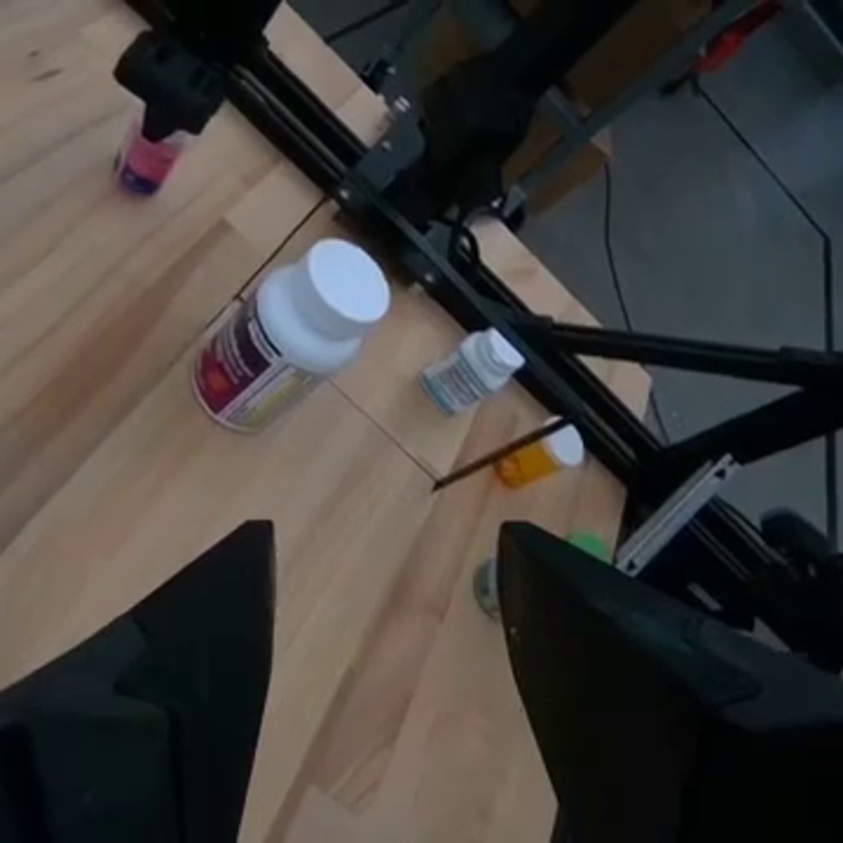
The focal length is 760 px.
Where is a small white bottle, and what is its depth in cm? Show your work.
Position in the image: (469, 375)
Opposite edges: (434, 400), (509, 344)
Apparent size = √((509 - 434)² + (400 - 344)²) = 94 px
Real size ≈ 8.1 cm
Distance from the camera = focal length · real size / apparent size = 760 · 8.1 / 94 = 65.5 cm
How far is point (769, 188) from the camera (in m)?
4.41
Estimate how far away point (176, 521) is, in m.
0.44
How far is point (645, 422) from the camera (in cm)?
84.1
